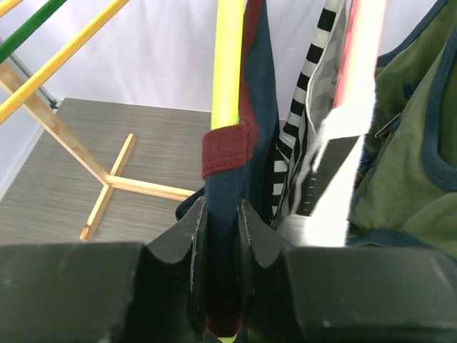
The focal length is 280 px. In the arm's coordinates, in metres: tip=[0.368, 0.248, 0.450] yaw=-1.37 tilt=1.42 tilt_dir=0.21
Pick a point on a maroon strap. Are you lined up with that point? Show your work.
Maroon strap: at (227, 148)
Where the gripper would land if lowered vertically: (224, 205)
Offset right in the picture ≈ 0.006 m
Offset up in the picture ≈ 0.004 m
Picture right, in the arm's axes = (cos(yaw), sin(yaw)) = (cos(-1.37), sin(-1.37)) = (0.199, -0.980)
Picture up, in the arm's axes = (-sin(yaw), cos(yaw)) = (0.980, 0.199)
Move = offset right × picture right + offset up × picture up = 0.006 × (0.199, -0.980) + 0.004 × (0.980, 0.199) = (0.005, -0.005) m
New position = tip + move = (0.368, 0.248) + (0.005, -0.005) = (0.373, 0.243) m
Length of the move = √(0.005² + (-0.005)²) = 0.007 m
Lined up (within 0.02 m)? 0.007 < 0.02, so yes
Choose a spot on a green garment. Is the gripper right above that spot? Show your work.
Green garment: at (425, 171)
Where the gripper would land if lowered vertically: (224, 205)
Offset right in the picture ≈ 0.176 m
Offset up in the picture ≈ 0.070 m
Picture right, in the arm's axes = (cos(yaw), sin(yaw)) = (cos(-1.37), sin(-1.37)) = (0.199, -0.980)
Picture up, in the arm's axes = (-sin(yaw), cos(yaw)) = (0.980, 0.199)
Move = offset right × picture right + offset up × picture up = 0.176 × (0.199, -0.980) + 0.070 × (0.980, 0.199) = (0.104, -0.159) m
New position = tip + move = (0.368, 0.248) + (0.104, -0.159) = (0.472, 0.089) m
Length of the move = √(0.104² + (-0.159)²) = 0.190 m
Lined up (within 0.02 m)? 0.190 ≥ 0.02, so no
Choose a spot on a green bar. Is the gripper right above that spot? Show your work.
Green bar: at (15, 41)
Where the gripper would land if lowered vertically: (224, 205)
Offset right in the picture ≈ -0.247 m
Offset up in the picture ≈ 0.230 m
Picture right, in the arm's axes = (cos(yaw), sin(yaw)) = (cos(-1.37), sin(-1.37)) = (0.199, -0.980)
Picture up, in the arm's axes = (-sin(yaw), cos(yaw)) = (0.980, 0.199)
Move = offset right × picture right + offset up × picture up = -0.247 × (0.199, -0.980) + 0.230 × (0.980, 0.199) = (0.176, 0.288) m
New position = tip + move = (0.368, 0.248) + (0.176, 0.288) = (0.544, 0.536) m
Length of the move = √(0.176² + 0.288²) = 0.338 m
Lined up (within 0.02 m)? 0.338 ≥ 0.02, so no
